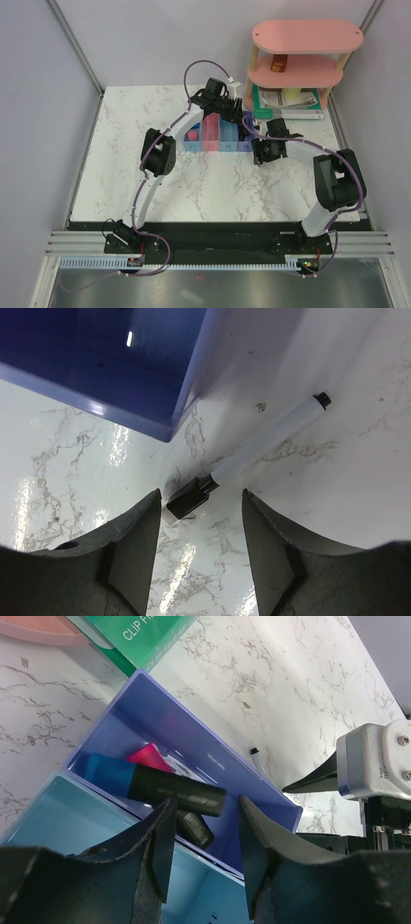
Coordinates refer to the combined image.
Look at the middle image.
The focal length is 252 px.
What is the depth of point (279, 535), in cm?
8.3
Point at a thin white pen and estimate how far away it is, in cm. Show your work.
Position in the image: (257, 452)
Opposite edges: (170, 511), (327, 395)
Apparent span = sqrt((327 - 170)**2 + (511 - 395)**2) = 195 px
Physical span ~ 10.7 cm
Depth = focal length * physical span / apparent span = 252 * 10.7 / 195 = 13.8 cm
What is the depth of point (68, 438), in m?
0.154
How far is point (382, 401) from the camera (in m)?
0.124
